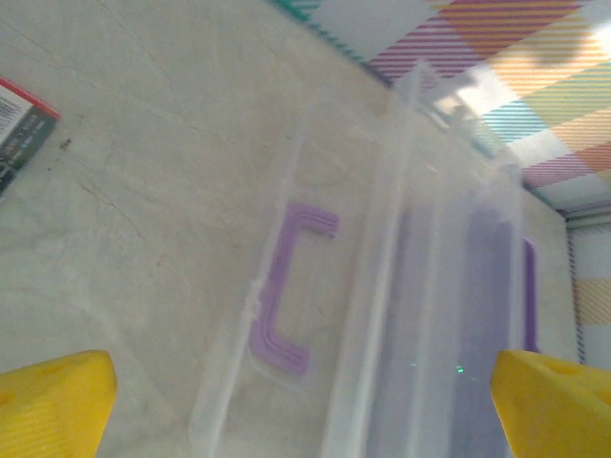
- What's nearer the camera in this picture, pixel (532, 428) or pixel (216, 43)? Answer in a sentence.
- Comparing how far pixel (532, 428) and pixel (216, 43) are from the camera, the nearer is pixel (532, 428).
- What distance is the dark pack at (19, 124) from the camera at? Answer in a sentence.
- Seen from the camera, the dark pack at (19, 124) lies at a depth of 18.7 cm.
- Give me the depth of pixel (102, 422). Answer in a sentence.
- The distance from the camera to pixel (102, 422) is 8.9 cm.
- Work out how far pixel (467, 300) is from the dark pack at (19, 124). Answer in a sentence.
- The straight-line distance between pixel (467, 300) and the dark pack at (19, 124) is 45.0 cm.
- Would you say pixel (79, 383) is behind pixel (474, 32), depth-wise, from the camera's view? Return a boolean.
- False
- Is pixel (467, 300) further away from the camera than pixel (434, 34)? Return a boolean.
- True
